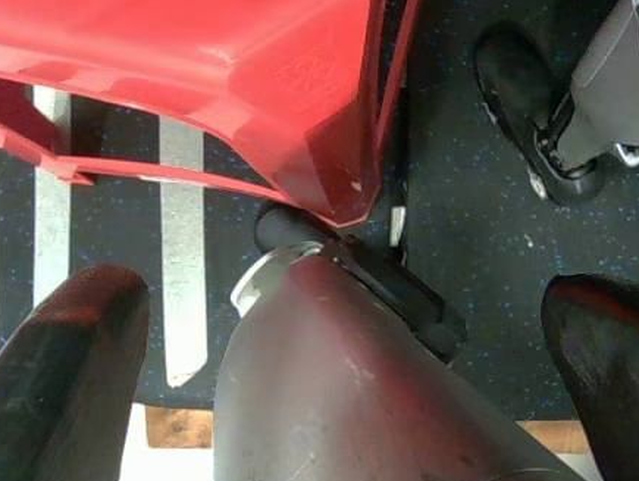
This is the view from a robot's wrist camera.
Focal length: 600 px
1. What distance is the spot at pixel (146, 61) from the camera at? Report lengths in millimeters.
182 millimetres
2. What's the depth of the spot at pixel (248, 15) in this frame? Report lengths in millimeters.
177 millimetres
3. What's the range from the camera to the spot at pixel (608, 350)? Report lengths in millimeters.
83 millimetres
4. So how far away from us is the spot at pixel (594, 372) in this picture? Report lengths in millimeters.
87 millimetres
5. Kindly provide the distance between the spot at pixel (601, 133) and the spot at pixel (24, 205). Report lengths in millimeters.
540 millimetres
